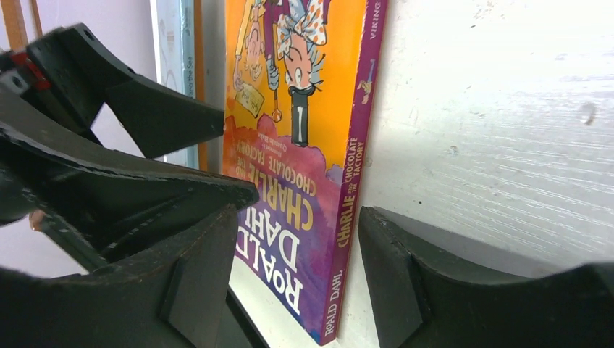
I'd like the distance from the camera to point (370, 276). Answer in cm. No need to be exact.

Roughly 12 cm.

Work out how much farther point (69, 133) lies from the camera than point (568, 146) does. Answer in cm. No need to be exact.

Roughly 4 cm.

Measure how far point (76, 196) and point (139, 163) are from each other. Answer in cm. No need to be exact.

Roughly 3 cm.

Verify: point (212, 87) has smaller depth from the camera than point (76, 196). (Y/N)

N.

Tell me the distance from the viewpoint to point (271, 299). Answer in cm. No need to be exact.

Roughly 26 cm.

